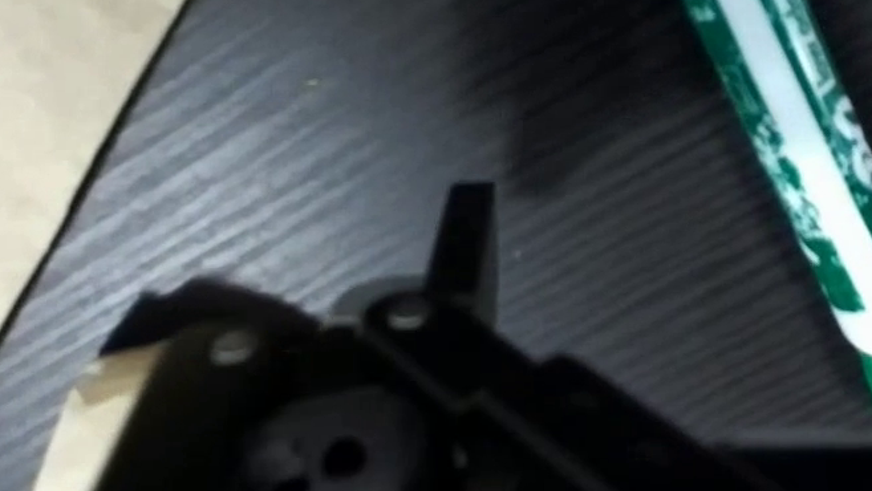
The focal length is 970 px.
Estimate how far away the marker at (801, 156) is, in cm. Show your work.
Physical size ≈ 1.7 cm
Endpoints: (766, 172), (862, 130)
Apparent size = √((862 - 766)² + (172 - 130)²) = 105 px
Depth = focal length × physical size / apparent size = 970 × 1.7 / 105 = 15.7 cm
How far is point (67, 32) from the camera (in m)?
0.163
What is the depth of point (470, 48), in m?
0.168
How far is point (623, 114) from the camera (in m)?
0.172
